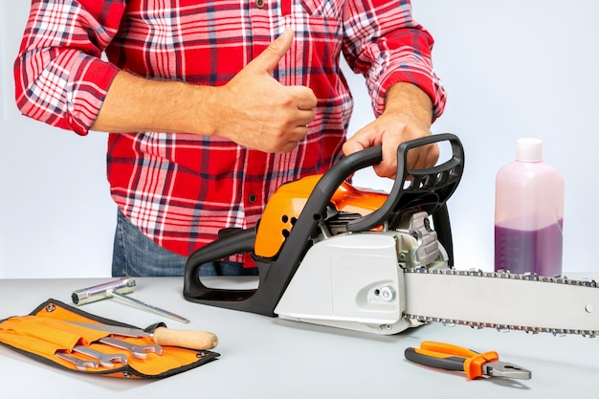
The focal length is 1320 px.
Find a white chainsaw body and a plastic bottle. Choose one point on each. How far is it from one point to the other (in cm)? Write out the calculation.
White chainsaw body: pixel (355, 281), depth ≈ 181.4 cm
Plastic bottle: pixel (529, 213), depth ≈ 196.5 cm
Offset in the image plane ≈ 28.1 cm
Depth offset = 196.5 - 181.4 = 15.1 cm
Straight-line distance = √(offset in the image plane² + depth offset²) = √(28.1² + 15.1²) = 31.9 cm
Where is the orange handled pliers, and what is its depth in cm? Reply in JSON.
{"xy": [464, 361], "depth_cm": 167.5}
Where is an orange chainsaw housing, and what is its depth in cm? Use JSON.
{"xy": [296, 204], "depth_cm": 189.1}
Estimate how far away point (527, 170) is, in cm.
196.5
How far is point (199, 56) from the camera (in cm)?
215.7
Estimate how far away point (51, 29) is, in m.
2.095
